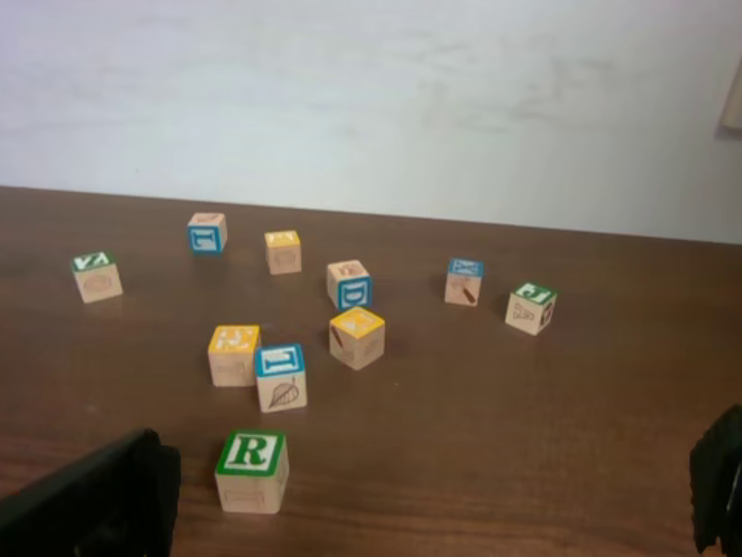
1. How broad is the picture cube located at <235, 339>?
3.0 cm
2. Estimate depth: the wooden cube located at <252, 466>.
25.6 cm
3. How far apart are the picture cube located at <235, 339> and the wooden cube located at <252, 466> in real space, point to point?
11.0 cm
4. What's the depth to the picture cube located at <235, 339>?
34.4 cm
